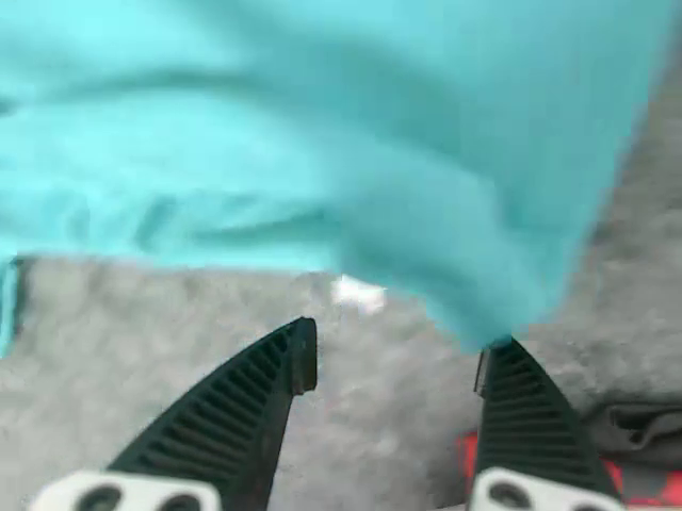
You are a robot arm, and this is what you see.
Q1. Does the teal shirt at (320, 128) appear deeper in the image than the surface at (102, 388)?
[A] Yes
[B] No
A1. [B] No

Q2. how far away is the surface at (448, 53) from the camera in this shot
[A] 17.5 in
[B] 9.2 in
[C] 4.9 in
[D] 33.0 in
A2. [C] 4.9 in

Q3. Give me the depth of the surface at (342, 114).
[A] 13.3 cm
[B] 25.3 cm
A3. [A] 13.3 cm

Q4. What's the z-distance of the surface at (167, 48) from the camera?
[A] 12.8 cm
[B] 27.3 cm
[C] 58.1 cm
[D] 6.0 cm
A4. [A] 12.8 cm

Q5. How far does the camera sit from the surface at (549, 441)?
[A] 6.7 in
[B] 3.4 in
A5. [B] 3.4 in

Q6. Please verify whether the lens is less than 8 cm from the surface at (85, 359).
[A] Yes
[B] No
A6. [B] No

